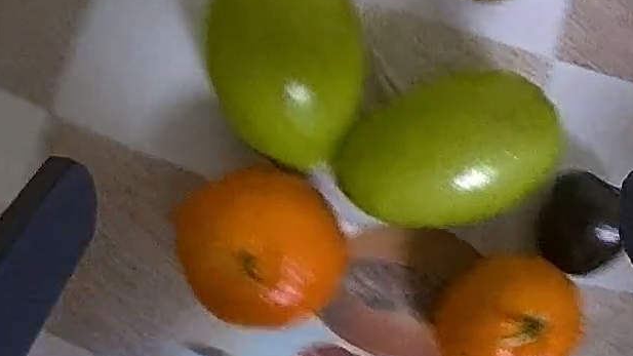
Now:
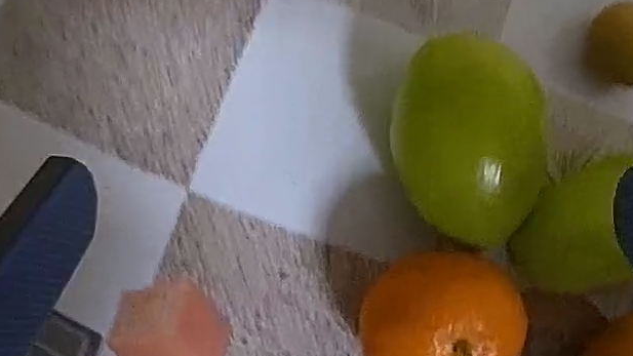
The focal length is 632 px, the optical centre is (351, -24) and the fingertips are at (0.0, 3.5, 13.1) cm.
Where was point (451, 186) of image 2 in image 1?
[262, 106]
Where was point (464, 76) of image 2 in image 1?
out of view
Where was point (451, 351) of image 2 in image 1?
[237, 265]
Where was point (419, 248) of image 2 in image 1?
[239, 167]
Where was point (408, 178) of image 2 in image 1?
[226, 98]
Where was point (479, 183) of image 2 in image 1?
[288, 103]
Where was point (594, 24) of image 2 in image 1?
out of view
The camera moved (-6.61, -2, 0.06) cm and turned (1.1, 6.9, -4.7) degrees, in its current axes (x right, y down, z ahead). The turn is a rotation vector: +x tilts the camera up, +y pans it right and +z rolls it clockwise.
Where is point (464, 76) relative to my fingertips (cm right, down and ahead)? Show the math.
Match in image 1: out of view, so can't triangulate
Depth ≈ 13.9 cm
Right of the camera = (x − centre x) × depth ÷ focal length = (464 − 351) × 13.9 ÷ 632 = 2.5 cm
Down from the camera = (y − centre y) × depth ÷ focal length = (76 − (-24)) × 13.9 ÷ 632 = 2.2 cm
From the fingertips = (right, down, depth) − fingertips = (2.5, 2.2, 13.9) − (0.0, 3.5, 13.1) = (2.5, -1.3, 0.8) cm
Between the fingers? maybe
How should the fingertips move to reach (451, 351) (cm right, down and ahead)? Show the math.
Match in image 1: (237, 265)
Lens distortion: too large to triangulate
Depth ≈ 11.9 cm
Right of the camera ≈ 2.2 cm
Down from the camera ≈ 8.2 cm
From the fingertips = (right, down, depth) − fingertips = (2.2, 8.2, 11.9) − (0.0, 3.5, 13.1) = (2.2, 4.7, -1.2) cm
Between the fingers? no
